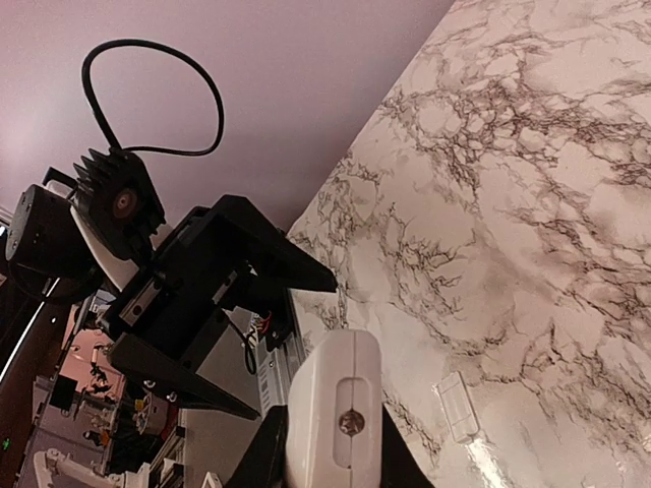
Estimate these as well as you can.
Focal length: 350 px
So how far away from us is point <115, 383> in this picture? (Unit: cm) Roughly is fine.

Roughly 308 centimeters

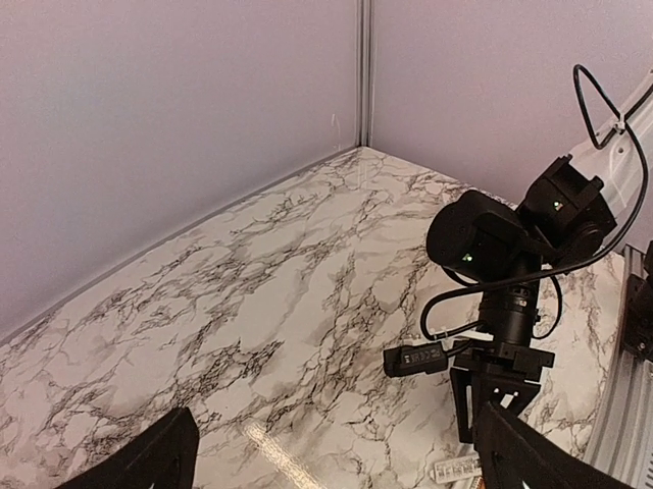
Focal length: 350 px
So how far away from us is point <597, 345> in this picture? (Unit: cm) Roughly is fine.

Roughly 38 centimeters

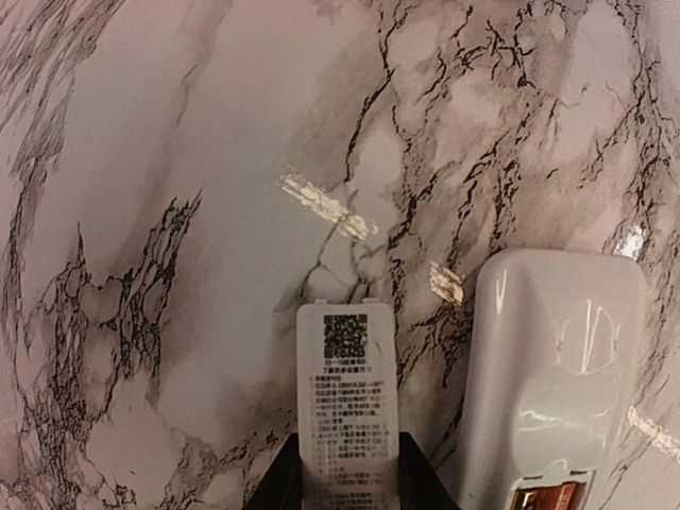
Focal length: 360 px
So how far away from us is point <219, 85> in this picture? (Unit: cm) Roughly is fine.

Roughly 10 centimeters

